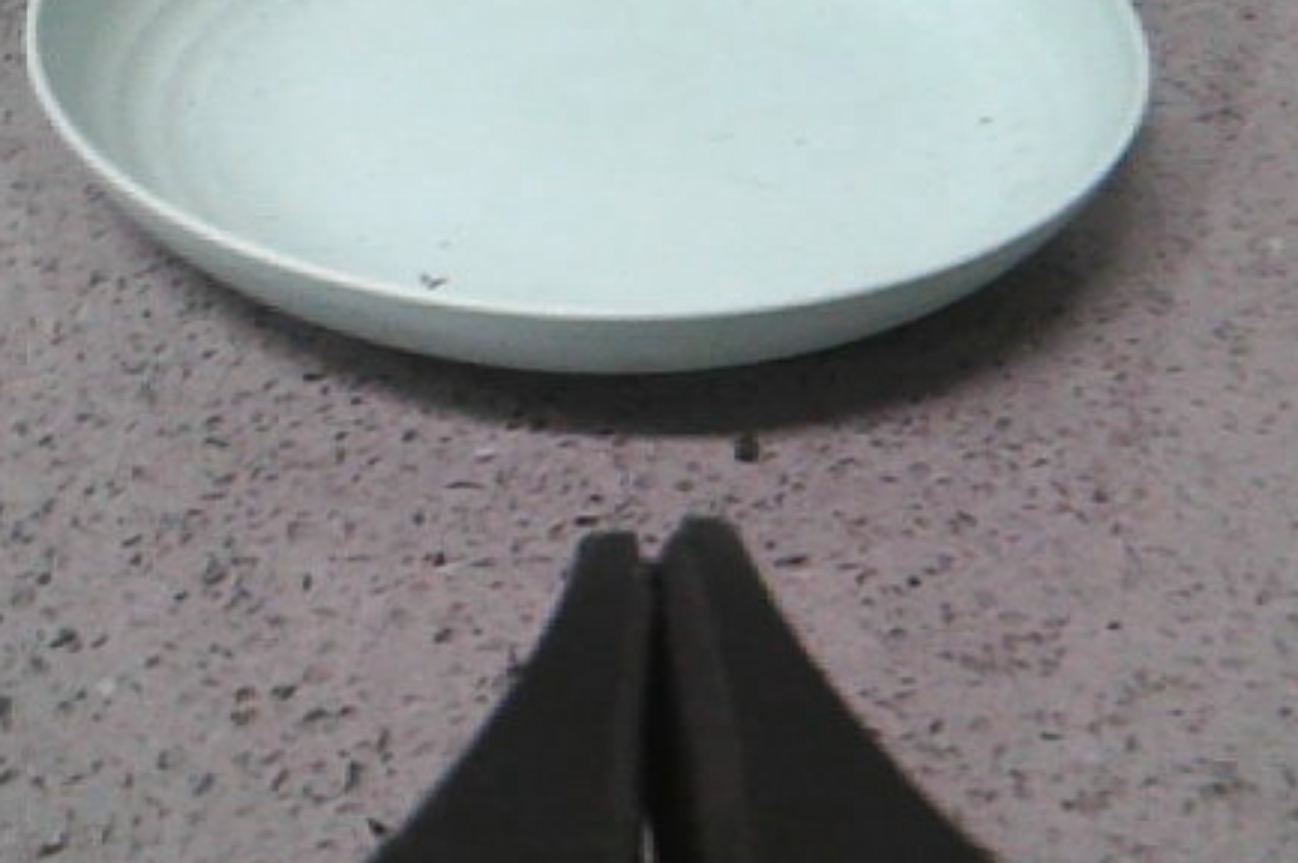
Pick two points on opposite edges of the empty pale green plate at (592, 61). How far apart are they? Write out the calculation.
True size ≈ 18.6 cm
Opposite edges: (31, 83), (1149, 83)
Size in pixels = 1149 - 31 = 1118 px
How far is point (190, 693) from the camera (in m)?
0.177
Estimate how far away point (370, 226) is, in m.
0.249
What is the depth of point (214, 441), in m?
0.210
